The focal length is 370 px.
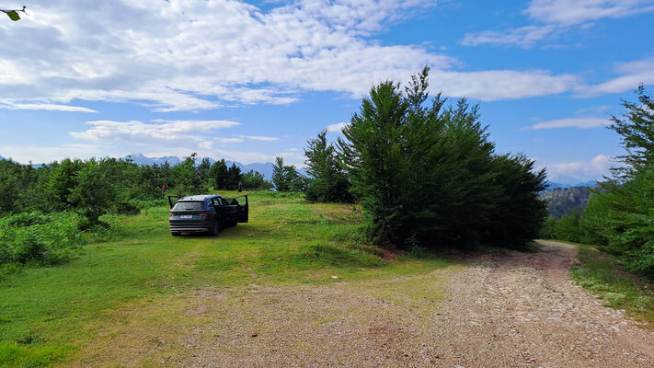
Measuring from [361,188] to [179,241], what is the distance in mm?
7466

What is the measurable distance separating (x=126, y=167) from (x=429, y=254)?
39.7 meters

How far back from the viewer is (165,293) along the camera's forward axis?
7867 mm

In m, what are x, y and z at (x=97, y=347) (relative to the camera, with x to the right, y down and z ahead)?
(-3.06, 2.18, 4.98)

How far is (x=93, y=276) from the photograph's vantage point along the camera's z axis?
28.5ft

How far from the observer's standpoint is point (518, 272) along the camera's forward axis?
1257cm

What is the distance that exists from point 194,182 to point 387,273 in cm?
3448

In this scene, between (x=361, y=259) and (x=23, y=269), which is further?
(x=361, y=259)

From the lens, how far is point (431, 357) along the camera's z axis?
4969 mm

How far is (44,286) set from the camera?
7.68 meters

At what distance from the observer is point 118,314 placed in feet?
20.9

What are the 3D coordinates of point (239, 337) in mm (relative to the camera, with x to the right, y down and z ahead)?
(-1301, 2281, 5551)

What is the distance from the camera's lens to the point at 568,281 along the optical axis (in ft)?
36.5

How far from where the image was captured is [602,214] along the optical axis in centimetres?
1554

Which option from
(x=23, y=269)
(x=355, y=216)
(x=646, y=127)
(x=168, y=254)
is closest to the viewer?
(x=23, y=269)

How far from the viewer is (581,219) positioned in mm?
44219

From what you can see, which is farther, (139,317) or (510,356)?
(139,317)

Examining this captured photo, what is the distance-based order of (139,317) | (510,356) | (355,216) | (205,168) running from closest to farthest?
1. (510,356)
2. (139,317)
3. (355,216)
4. (205,168)

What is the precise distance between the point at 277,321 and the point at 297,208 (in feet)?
61.7

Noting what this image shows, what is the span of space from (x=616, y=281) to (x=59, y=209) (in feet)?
85.0

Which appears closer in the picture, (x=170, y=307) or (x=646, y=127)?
(x=170, y=307)

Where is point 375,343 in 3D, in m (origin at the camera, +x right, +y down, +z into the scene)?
(0.71, 2.31, 5.40)

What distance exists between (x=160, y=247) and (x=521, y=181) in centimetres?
2277
